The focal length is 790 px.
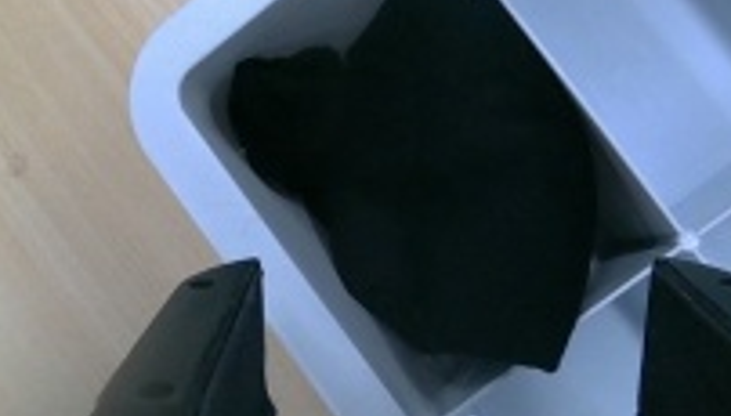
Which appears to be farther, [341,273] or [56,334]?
[56,334]

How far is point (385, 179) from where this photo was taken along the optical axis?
158 millimetres

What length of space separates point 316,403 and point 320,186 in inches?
2.86

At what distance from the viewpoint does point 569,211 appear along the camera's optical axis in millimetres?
147

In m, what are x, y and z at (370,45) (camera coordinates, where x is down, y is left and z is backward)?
(-0.033, -0.001, -0.164)

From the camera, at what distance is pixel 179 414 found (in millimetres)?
67

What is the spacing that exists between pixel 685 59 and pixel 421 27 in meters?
0.083

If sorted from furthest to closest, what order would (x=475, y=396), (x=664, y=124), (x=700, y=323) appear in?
(x=664, y=124) → (x=475, y=396) → (x=700, y=323)

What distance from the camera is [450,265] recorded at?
0.149m

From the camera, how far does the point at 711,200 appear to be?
0.166 m

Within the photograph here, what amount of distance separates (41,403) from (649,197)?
0.168 meters

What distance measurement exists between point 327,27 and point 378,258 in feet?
0.150

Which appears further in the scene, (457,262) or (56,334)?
(56,334)

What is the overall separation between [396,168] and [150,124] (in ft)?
0.160

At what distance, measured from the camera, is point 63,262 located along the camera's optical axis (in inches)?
8.55

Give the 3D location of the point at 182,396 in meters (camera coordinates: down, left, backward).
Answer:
(0.017, 0.016, -0.069)

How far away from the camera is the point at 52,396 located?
0.706 ft

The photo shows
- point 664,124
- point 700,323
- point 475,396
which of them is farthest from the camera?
point 664,124

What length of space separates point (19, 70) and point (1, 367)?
0.082m

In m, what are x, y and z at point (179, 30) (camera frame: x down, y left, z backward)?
(-0.029, 0.031, -0.133)

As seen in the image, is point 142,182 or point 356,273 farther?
point 142,182

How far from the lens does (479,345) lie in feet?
0.480

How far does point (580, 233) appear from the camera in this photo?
147 millimetres
